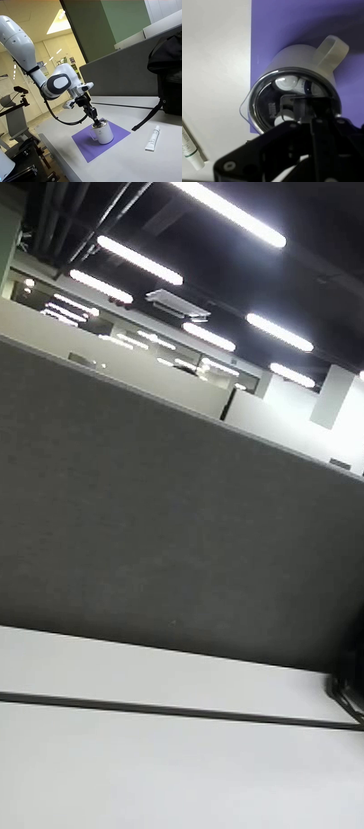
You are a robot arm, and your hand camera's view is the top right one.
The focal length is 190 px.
Along the camera's viewing axis, the travel mug at (x=297, y=57) is 18.2 cm out.
Between point (x=254, y=121) and point (x=202, y=129), the one that comes first in depth is point (x=254, y=121).
As far as I can tell, point (x=303, y=92) is 17.3 cm from the camera.
The camera sees point (x=312, y=92) at a depth of 16.9 cm.
Going straight from point (x=307, y=61) to the travel mug at (x=297, y=57) covers 1.5 cm.
Depth comparison of point (x=307, y=61) and point (x=319, y=8): the farther is point (x=319, y=8).
Looking through the camera, point (x=193, y=166) is about 35.6 cm away.
